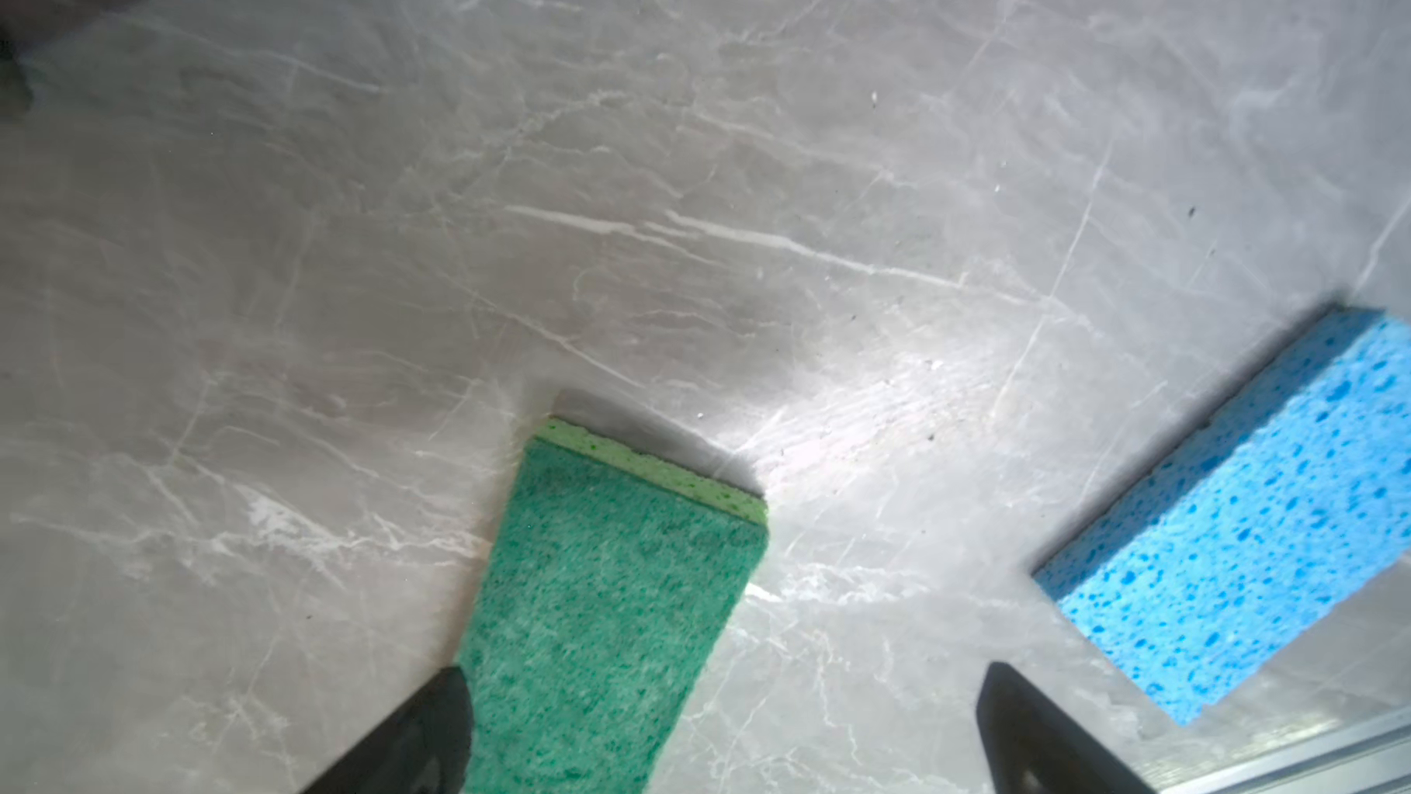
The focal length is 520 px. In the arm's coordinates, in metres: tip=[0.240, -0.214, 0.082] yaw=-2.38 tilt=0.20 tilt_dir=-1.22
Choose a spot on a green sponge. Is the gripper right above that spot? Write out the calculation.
Green sponge: at (629, 550)
Spot straight below the gripper: (713, 540)
Offset right in the image: about -0.023 m
Offset up in the image: about -0.003 m
Image right, in the arm's axes = (cos(yaw), sin(yaw)) = (cos(-2.38), sin(-2.38)) = (-0.724, -0.690)
Image up, in the arm's axes = (-sin(yaw), cos(yaw)) = (0.690, -0.724)
Move = offset right * image right + offset up * image up = -0.023 * (-0.724, -0.690) + (-0.003) * (0.690, -0.724) = (0.015, 0.018) m
Target = tip + move = (0.240, -0.214) + (0.015, 0.018) = (0.255, -0.196) m
Length of the move = sqrt(0.015^2 + 0.018^2) = 0.023 m
Lined up (within 0.02 m)? 0.023 >= 0.02, so no
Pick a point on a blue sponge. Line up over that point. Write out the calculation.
Blue sponge: at (1337, 459)
Spot straight below the gripper: (713, 540)
Offset right in the image: about 0.188 m
Offset up in the image: about 0.015 m
Image right, in the arm's axes = (cos(yaw), sin(yaw)) = (cos(-2.38), sin(-2.38)) = (-0.724, -0.690)
Image up, in the arm's axes = (-sin(yaw), cos(yaw)) = (0.690, -0.724)
Move = offset right * image right + offset up * image up = 0.188 * (-0.724, -0.690) + 0.015 * (0.690, -0.724) = (-0.126, -0.141) m
Target = tip + move = (0.240, -0.214) + (-0.126, -0.141) = (0.114, -0.355) m
Length of the move = sqrt((-0.126)^2 + (-0.141)^2) = 0.189 m
Lined up before moving (within 0.02 m)? 0.189 >= 0.02, so no
